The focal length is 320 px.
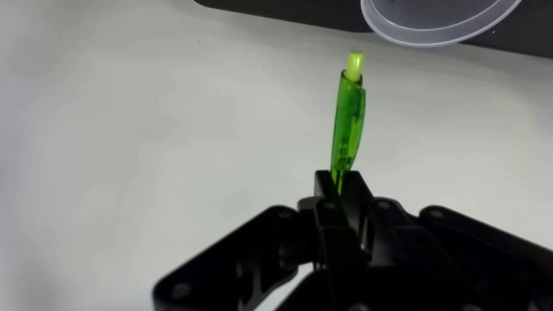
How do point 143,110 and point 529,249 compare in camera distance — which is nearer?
point 529,249

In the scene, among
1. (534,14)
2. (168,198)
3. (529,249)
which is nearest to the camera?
(529,249)

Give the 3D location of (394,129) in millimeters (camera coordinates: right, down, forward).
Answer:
(155, -36, 428)

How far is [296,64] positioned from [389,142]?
0.173 m

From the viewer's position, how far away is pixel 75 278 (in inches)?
15.19

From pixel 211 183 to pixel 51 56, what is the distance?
31.3cm

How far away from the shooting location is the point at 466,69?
1.417ft

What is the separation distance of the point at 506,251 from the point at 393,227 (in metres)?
0.034

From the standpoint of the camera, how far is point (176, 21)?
0.483 m

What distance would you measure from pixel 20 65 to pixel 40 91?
56 millimetres

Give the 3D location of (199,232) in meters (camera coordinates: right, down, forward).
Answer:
(-0.100, 0.096, 0.399)

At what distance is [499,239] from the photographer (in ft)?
0.343

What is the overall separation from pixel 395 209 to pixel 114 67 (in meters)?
0.464

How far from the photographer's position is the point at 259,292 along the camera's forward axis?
0.361 feet

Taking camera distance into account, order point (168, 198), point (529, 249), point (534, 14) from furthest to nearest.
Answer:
1. point (168, 198)
2. point (534, 14)
3. point (529, 249)

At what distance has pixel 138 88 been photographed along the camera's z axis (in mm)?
450

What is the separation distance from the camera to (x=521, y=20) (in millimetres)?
327

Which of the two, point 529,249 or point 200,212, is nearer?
point 529,249

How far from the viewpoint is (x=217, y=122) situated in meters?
0.439

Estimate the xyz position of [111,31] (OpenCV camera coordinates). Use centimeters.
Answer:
(-25.3, -18.9, 47.8)

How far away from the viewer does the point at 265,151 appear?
1.404 ft

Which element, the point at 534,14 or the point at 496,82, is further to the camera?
the point at 496,82

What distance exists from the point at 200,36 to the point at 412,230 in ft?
1.500
